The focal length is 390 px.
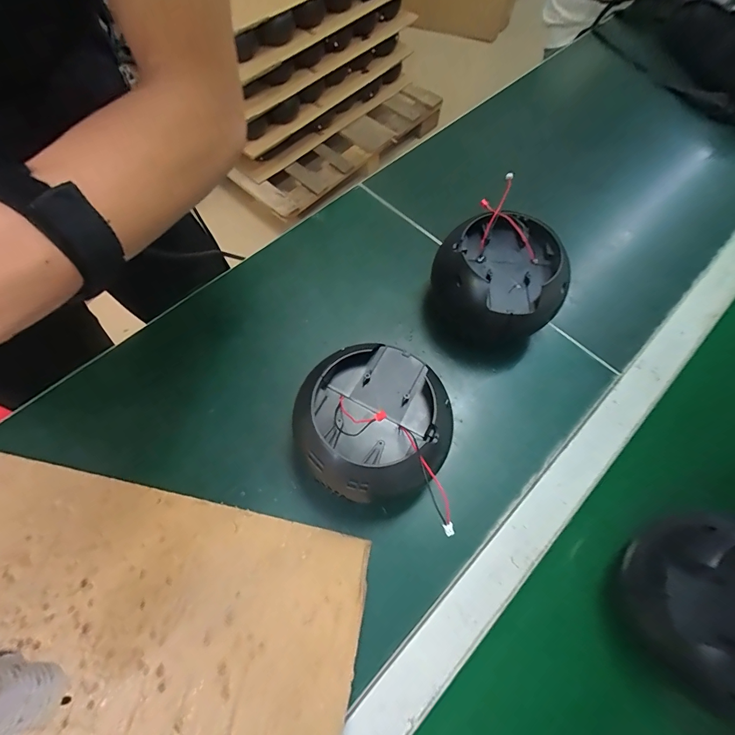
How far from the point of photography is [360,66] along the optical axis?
146.0 centimetres

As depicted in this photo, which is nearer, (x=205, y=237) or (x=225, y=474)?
(x=225, y=474)

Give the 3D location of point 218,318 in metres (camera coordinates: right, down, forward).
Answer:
(-0.167, -0.055, 0.437)

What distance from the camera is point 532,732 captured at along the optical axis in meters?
0.44

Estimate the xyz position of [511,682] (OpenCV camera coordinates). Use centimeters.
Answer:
(17.0, 37.2, 46.0)

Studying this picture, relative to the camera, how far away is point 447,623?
312 millimetres

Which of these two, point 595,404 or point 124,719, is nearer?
point 124,719

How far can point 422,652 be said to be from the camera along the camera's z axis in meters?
0.31

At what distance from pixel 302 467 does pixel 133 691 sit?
0.20 metres

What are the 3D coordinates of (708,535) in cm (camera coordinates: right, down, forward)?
(24.2, 11.9, 27.7)

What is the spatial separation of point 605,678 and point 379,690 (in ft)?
0.93

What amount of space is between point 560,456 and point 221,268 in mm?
527

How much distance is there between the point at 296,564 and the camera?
328 millimetres

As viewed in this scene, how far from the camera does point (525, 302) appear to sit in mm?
361

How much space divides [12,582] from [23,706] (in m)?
0.14

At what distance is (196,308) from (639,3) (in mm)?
1052

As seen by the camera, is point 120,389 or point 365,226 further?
point 365,226

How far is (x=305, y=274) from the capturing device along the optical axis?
46.3 cm

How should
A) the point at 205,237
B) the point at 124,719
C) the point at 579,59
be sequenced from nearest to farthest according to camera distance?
the point at 124,719 < the point at 205,237 < the point at 579,59

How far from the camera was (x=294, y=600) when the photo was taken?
0.32 m

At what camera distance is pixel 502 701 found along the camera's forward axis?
45.9 cm

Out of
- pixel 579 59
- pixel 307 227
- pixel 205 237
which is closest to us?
pixel 307 227
